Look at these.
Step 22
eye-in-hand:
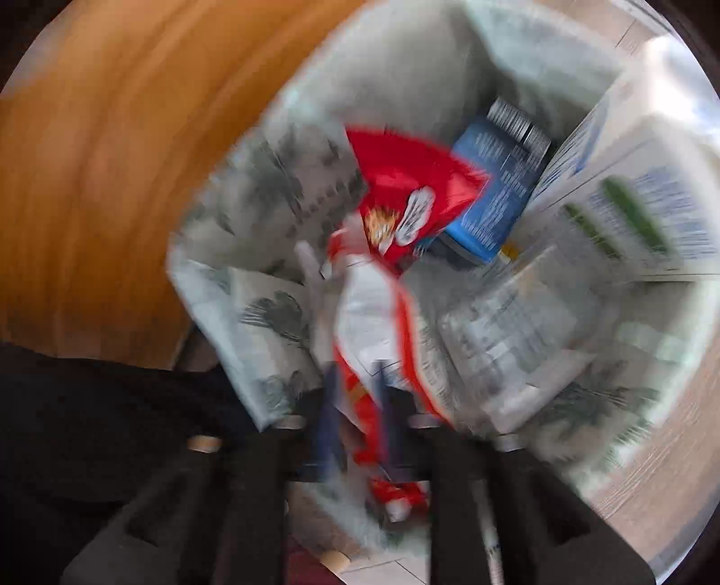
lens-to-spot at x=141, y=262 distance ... 8.7 inches
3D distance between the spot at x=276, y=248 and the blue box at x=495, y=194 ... 5.5 inches
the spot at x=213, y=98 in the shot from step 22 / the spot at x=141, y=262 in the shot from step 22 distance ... 6.9 inches
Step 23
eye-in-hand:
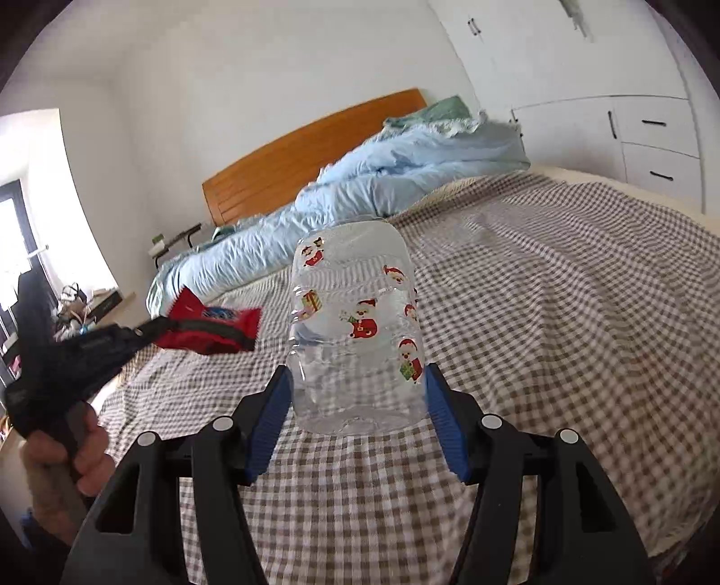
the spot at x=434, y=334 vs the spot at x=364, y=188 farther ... the spot at x=364, y=188
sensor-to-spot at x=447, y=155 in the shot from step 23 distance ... 26.0 inches
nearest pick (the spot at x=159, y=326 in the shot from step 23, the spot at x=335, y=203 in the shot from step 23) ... the spot at x=159, y=326 in the shot from step 23
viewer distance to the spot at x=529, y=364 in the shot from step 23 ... 8.0 inches
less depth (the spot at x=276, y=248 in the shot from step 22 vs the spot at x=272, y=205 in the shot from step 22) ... the spot at x=272, y=205 in the shot from step 22
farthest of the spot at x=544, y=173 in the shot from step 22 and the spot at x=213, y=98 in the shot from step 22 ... the spot at x=213, y=98 in the shot from step 22
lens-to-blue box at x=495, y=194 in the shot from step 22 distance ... 5.6 inches
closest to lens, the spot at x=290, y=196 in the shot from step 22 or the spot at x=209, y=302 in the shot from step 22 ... the spot at x=209, y=302 in the shot from step 22
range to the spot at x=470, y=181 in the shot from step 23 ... 24.3 inches
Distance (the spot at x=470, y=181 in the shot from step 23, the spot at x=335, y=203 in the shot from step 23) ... 13.9 inches
